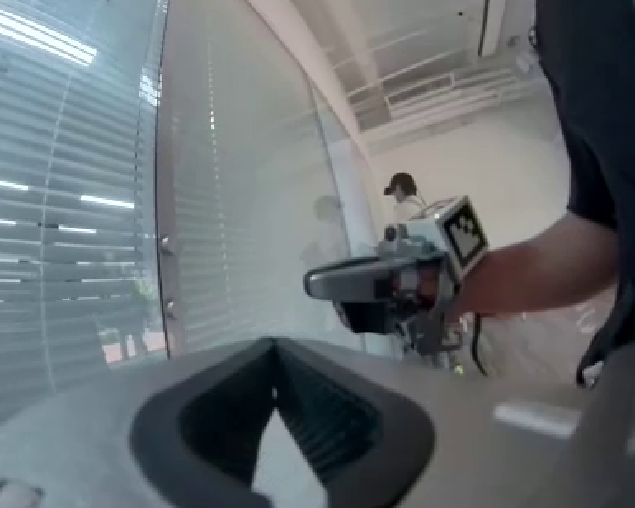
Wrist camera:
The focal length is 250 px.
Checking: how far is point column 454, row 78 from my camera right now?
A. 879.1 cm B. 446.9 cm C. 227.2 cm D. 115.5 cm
C
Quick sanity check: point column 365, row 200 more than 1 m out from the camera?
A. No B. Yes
B
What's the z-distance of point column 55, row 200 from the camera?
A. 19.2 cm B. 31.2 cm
A
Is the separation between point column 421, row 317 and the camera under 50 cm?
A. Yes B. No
A
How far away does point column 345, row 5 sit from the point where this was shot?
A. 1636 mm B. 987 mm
A
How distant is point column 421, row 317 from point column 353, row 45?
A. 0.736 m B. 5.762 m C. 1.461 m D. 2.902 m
D
